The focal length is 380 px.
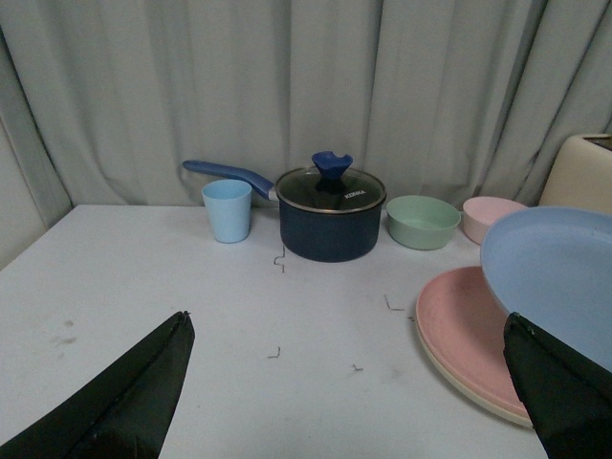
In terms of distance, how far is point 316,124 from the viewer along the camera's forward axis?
1.980 feet

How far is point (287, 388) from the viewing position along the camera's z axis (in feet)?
1.251

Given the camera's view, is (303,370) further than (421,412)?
Yes

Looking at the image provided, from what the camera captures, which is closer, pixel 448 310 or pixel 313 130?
pixel 448 310

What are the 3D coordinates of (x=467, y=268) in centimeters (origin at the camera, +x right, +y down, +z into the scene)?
(21.2, 4.3, 49.9)

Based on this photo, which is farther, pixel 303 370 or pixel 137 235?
pixel 137 235

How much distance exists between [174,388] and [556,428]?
0.086m

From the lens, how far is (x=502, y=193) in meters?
0.691

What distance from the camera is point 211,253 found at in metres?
0.591

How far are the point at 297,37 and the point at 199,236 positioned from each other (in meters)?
0.339

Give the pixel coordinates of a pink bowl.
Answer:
[490,218]

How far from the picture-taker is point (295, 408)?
36.1cm

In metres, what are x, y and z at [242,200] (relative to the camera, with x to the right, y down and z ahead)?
(-0.095, -0.052, 0.575)

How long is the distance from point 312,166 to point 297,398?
14.73 inches

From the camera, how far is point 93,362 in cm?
40.6

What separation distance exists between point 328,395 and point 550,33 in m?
0.567

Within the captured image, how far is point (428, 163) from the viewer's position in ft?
2.141

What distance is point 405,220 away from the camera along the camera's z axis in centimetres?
67.7
